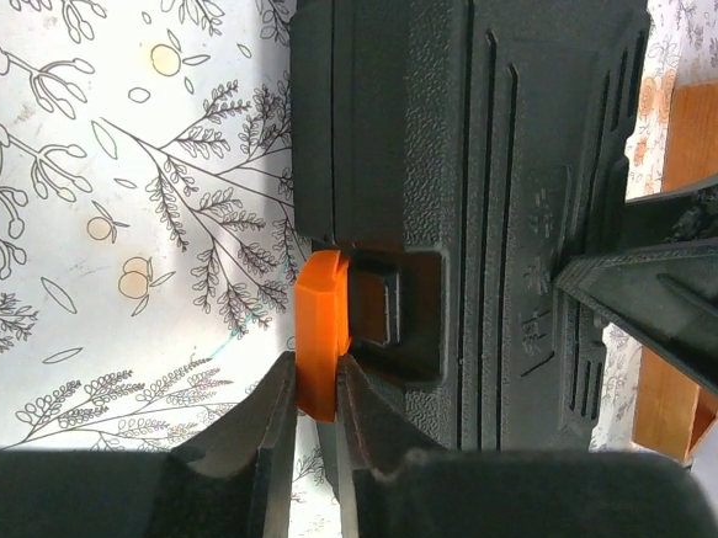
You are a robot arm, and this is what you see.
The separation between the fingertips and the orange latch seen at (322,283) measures 0.03 m.
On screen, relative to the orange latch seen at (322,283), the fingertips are lower.
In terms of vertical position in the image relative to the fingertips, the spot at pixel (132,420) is further down.
